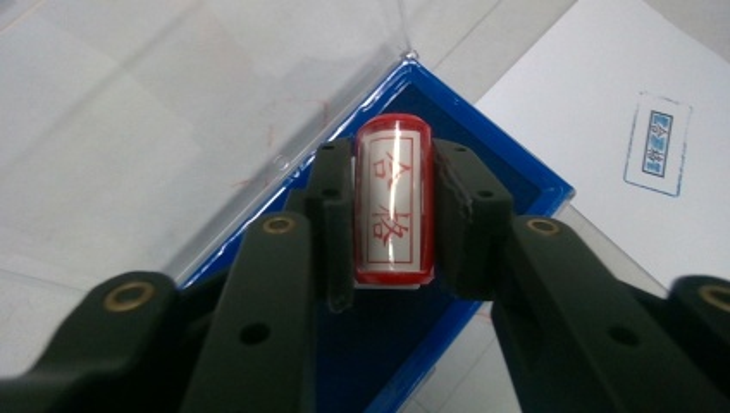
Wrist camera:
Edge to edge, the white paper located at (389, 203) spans 1.7 cm.
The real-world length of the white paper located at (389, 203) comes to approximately 4.1 cm.
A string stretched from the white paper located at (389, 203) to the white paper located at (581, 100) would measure 11.5 cm.
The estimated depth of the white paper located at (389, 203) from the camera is 10.8 cm.
